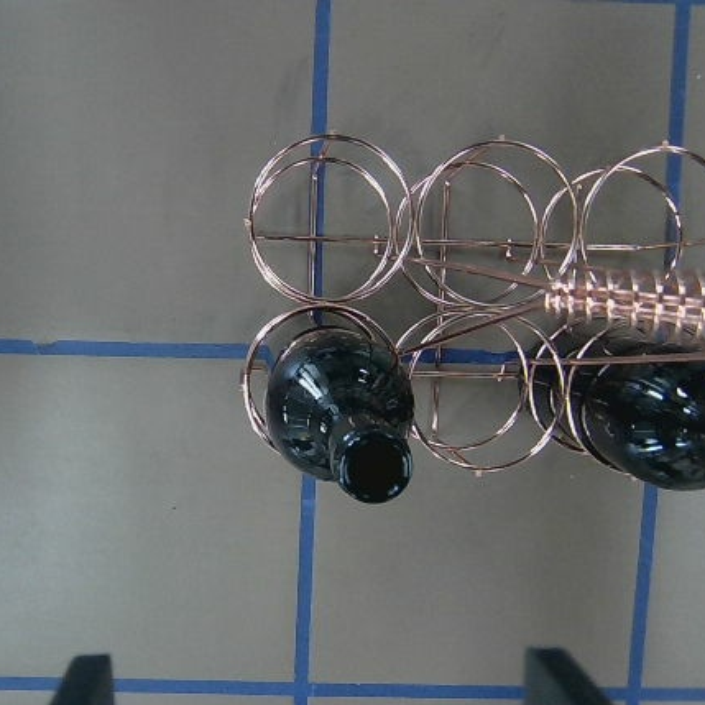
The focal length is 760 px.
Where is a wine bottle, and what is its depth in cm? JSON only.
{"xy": [340, 398], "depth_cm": 33.6}
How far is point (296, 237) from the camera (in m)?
0.512
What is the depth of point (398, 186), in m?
0.508
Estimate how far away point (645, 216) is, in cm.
51.2
